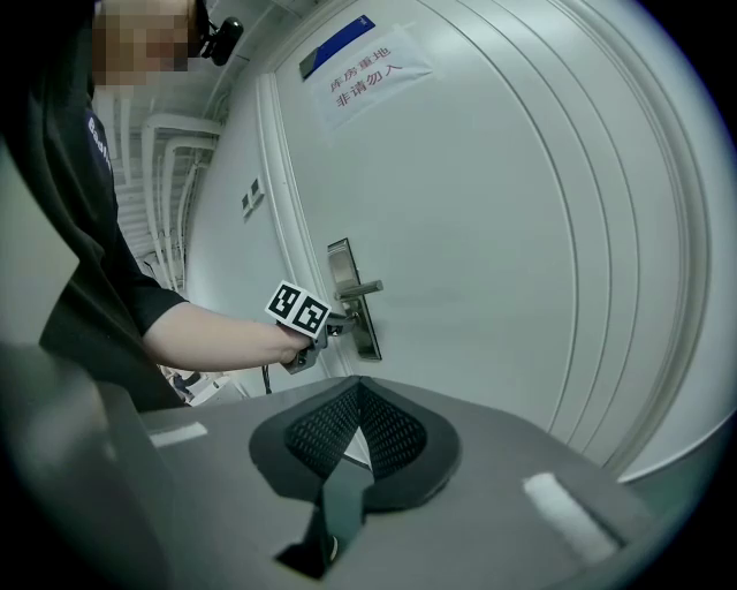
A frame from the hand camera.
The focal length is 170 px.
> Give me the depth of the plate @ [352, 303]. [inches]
17.9 in or so.
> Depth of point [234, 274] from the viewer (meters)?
Depth: 0.883 m.
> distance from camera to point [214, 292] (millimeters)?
It's about 1258 mm away.
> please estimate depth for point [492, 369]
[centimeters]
It's 31.4 cm away.
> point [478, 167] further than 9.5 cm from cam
yes
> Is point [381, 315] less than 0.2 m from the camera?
no
